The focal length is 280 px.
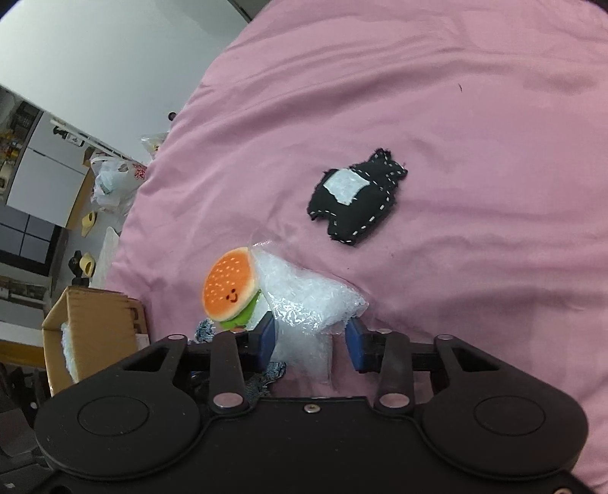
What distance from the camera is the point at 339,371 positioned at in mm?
140

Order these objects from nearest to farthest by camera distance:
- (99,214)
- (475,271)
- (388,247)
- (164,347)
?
(164,347), (475,271), (388,247), (99,214)

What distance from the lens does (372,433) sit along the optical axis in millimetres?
47

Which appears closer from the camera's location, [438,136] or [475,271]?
[475,271]

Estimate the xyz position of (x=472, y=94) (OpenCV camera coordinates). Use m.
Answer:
(0.109, -0.107, 0.150)

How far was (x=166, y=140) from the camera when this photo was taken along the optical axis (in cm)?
32.6

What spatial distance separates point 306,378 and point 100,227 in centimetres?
182.2

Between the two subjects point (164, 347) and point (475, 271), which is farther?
point (475, 271)

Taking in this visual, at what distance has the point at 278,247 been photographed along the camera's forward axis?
0.641 feet

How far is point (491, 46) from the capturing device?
147mm

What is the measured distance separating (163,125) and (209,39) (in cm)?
47.3

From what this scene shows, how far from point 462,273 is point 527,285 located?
37mm

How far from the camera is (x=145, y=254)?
28.2 centimetres

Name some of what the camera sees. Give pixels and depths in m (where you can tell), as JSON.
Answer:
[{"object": "burger", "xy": [230, 290], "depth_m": 0.178}, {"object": "clear bag", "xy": [304, 300]}]

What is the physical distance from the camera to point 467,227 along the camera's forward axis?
0.14 m

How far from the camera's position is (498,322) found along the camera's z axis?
11.5cm

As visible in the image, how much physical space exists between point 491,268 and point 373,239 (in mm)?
69

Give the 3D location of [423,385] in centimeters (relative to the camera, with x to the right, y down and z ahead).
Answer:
(5.1, 6.2, 11.3)
